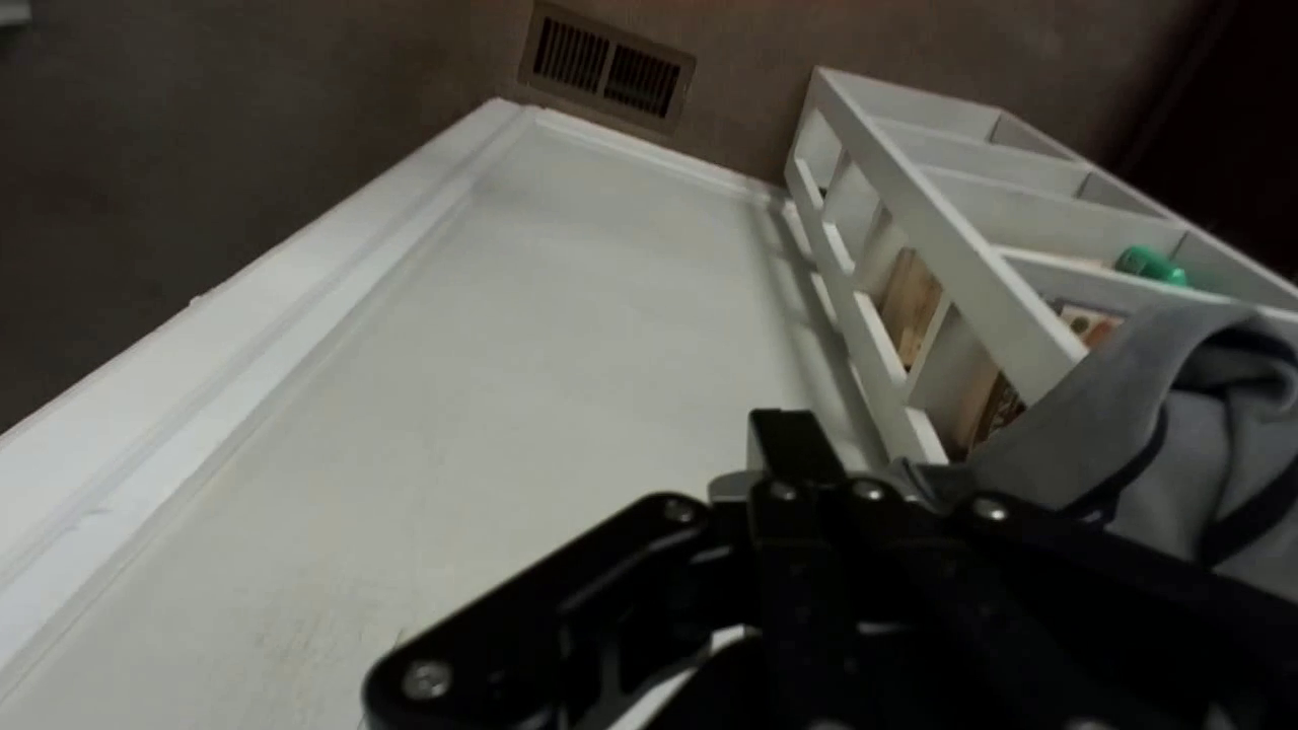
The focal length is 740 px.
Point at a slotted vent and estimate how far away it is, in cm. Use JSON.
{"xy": [592, 64], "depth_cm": 128.1}
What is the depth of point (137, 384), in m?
0.413
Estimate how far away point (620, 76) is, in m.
1.289
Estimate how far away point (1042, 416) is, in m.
0.402
